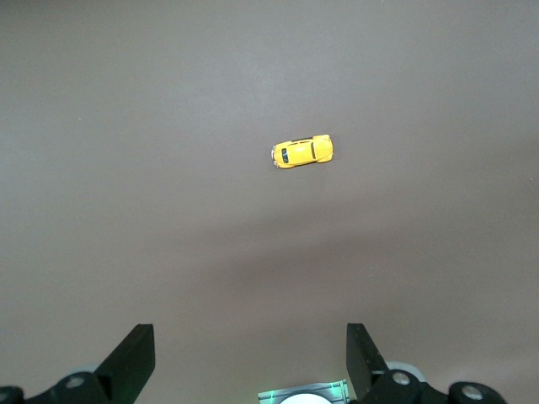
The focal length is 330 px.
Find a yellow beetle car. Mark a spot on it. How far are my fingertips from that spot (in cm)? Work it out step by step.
Where the fingertips would meet: pixel (251, 329), depth ≈ 16.4 cm
Yellow beetle car: pixel (315, 149), depth ≈ 57.6 cm
Ahead = object depth - fingertip depth = 57.6 - 16.4 = 41.2 cm
Right of the fingertips ≈ 8.7 cm
Down from the fingertips ≈ -16.2 cm
Straight-line distance = √(ahead² + right² + down²) = √(41.2² + 8.7² + (-16.2)²) = 45.1 cm
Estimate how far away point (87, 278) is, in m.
0.65
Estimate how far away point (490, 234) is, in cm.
62.5
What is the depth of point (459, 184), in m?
0.61
